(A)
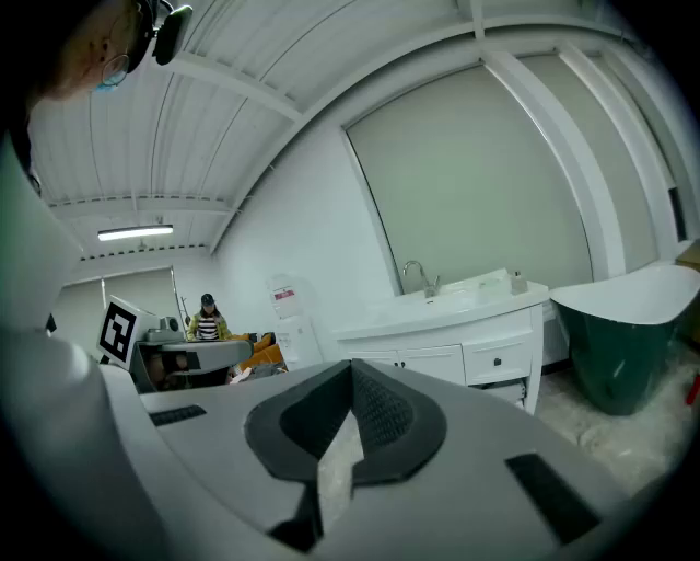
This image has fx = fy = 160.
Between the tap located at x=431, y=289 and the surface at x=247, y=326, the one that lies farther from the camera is the surface at x=247, y=326.
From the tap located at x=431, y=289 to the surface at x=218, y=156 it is 268cm.
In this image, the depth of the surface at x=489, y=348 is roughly 53cm.
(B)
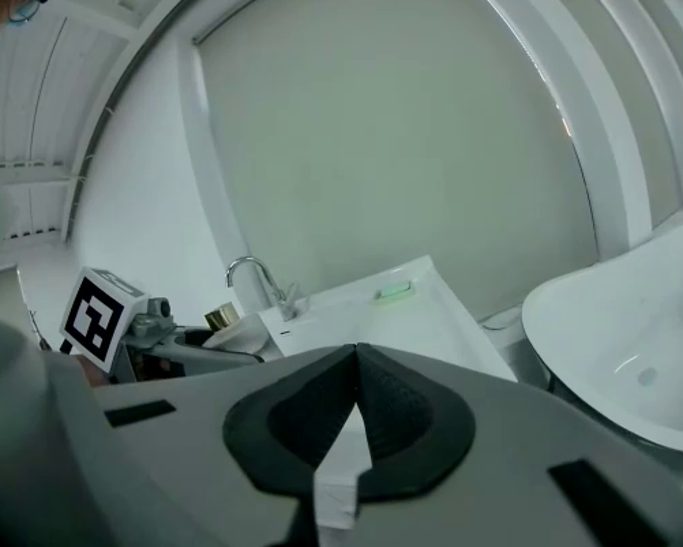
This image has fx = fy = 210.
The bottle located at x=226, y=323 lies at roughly 19cm from the camera.
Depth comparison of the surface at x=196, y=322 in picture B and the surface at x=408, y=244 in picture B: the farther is the surface at x=196, y=322 in picture B.
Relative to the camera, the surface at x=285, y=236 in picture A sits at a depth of 184cm.
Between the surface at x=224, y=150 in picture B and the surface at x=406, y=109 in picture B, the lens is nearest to the surface at x=406, y=109 in picture B.
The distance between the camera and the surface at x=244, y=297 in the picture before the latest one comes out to 273cm.
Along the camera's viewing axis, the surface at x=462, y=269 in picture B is 73cm out.
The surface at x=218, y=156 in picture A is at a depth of 141cm.
